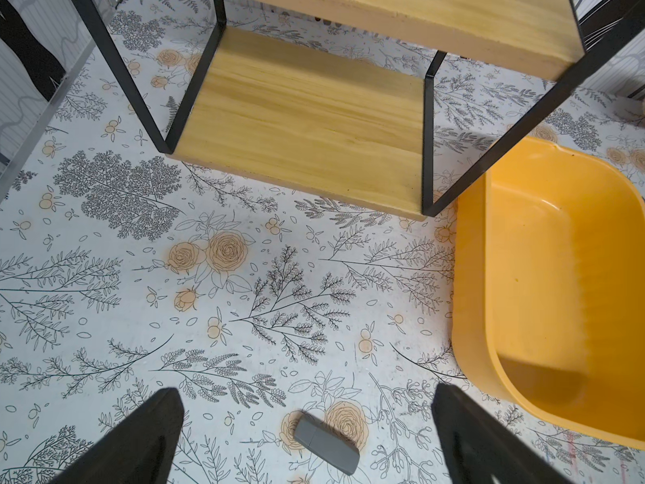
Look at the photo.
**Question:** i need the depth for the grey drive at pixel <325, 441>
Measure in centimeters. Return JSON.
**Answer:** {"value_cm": 21.6}

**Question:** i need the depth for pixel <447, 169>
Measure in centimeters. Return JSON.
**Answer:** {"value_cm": 34.4}

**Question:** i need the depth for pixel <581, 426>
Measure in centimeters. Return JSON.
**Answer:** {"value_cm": 21.1}

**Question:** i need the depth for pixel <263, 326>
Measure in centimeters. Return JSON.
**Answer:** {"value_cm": 24.2}

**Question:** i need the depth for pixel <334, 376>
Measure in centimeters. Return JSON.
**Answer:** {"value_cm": 24.0}

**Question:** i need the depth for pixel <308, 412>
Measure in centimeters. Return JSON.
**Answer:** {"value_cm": 22.7}

